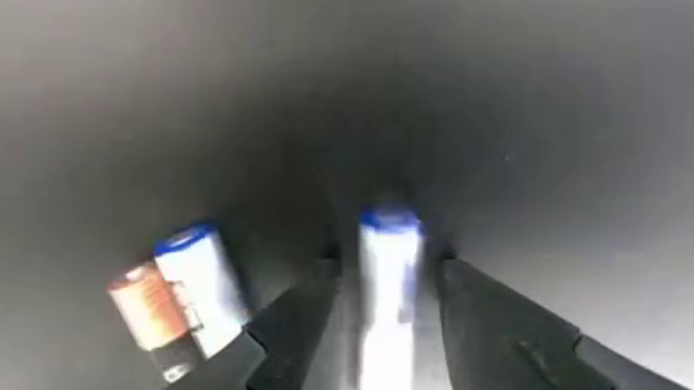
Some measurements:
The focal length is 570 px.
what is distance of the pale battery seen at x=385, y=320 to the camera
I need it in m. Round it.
Depth: 0.11 metres.
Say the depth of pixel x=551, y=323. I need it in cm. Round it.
That's 7 centimetres.
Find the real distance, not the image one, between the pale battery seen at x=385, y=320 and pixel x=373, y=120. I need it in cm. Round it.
4 centimetres
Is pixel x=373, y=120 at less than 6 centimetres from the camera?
no
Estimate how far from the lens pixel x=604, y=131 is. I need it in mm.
About 101 millimetres from the camera.
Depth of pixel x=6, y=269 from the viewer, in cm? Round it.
11 centimetres.
